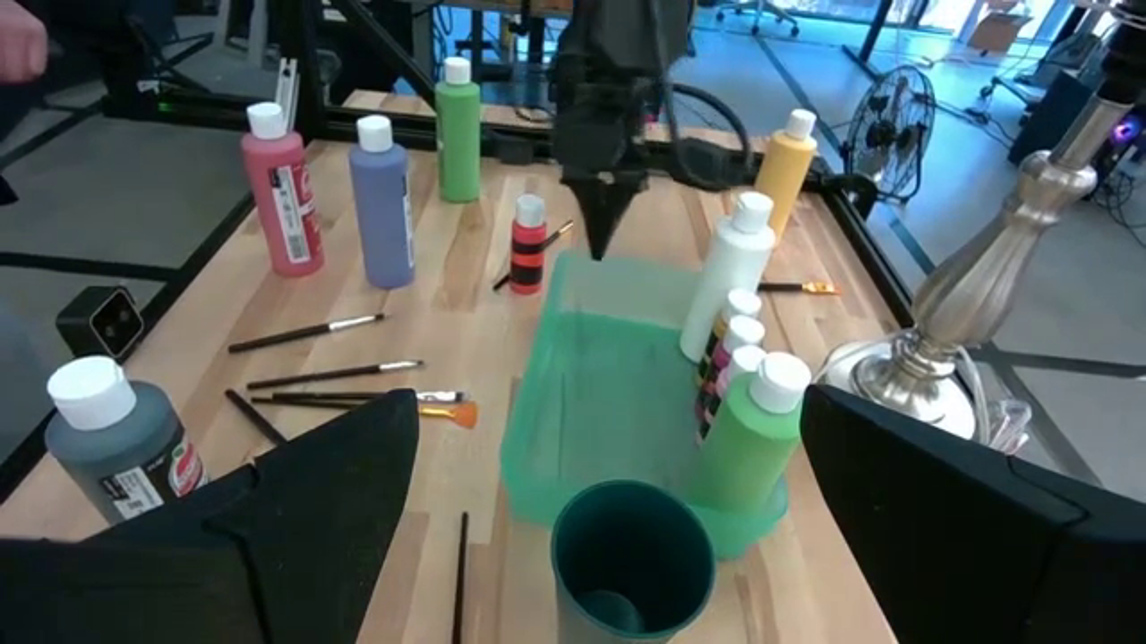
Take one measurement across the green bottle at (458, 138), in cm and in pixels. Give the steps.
True size ≈ 16.3 cm
Edge pixels: (458, 58), (458, 201)
Size in pixels = 201 - 58 = 143 px
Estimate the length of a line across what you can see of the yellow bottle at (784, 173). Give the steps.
True size ≈ 5.0 cm
Edge pixels: (761, 165), (803, 181)
Size in pixels = √((803 - 761)² + (181 - 165)²) = 45 px
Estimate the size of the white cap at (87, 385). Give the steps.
True size ≈ 3.3 cm
Edge pixels: (73, 360), (109, 424)
Size in pixels = √((109 - 73)² + (424 - 360)²) = 73 px
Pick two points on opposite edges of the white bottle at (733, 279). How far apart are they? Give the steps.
True size ≈ 4.5 cm
Edge pixels: (704, 267), (755, 289)
Size in pixels = √((755 - 704)² + (289 - 267)²) = 56 px
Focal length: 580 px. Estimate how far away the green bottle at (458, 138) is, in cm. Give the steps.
Depth = focal length · true size / size in pixels = 580 · 16.3 / 143 = 66.1 cm
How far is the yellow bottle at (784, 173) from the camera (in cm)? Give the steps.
Depth = focal length · true size / size in pixels = 580 · 5.0 / 45 = 64.4 cm
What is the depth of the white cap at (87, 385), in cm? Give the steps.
Depth = focal length · true size / size in pixels = 580 · 3.3 / 73 = 26.2 cm
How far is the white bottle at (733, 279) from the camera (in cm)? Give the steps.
Depth = focal length · true size / size in pixels = 580 · 4.5 / 56 = 46.6 cm
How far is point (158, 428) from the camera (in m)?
0.282
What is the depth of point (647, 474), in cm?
44.7
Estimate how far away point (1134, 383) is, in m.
1.945
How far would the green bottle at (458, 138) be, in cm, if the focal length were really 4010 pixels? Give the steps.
Depth = focal length · true size / size in pixels = 4010 · 16.3 / 143 = 457.1 cm
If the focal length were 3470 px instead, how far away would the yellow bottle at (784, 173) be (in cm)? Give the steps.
Depth = focal length · true size / size in pixels = 3470 · 5.0 / 45 = 385.6 cm
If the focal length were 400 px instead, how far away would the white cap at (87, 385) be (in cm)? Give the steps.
Depth = focal length · true size / size in pixels = 400 · 3.3 / 73 = 18.1 cm
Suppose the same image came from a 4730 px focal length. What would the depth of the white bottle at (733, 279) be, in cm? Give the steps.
Depth = focal length · true size / size in pixels = 4730 · 4.5 / 56 = 380.1 cm
